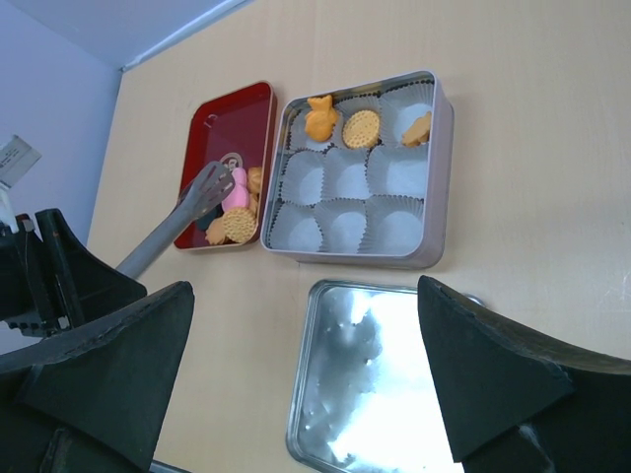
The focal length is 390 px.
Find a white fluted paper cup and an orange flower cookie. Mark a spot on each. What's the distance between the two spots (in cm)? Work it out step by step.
White fluted paper cup: at (397, 169), depth ≈ 40.4 cm
Orange flower cookie: at (322, 117), depth ≈ 44.2 cm
Gap in the image plane ≈ 10.1 cm
Depth gap = 44.2 - 40.4 = 3.8 cm
Distance = sqrt(gap in the image plane^2 + depth gap^2) = sqrt(10.1^2 + 3.8^2) = 10.8 cm
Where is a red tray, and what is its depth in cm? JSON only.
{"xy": [231, 133], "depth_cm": 58.4}
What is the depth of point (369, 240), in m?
0.384
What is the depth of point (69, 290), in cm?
30.8
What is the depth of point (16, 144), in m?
0.296
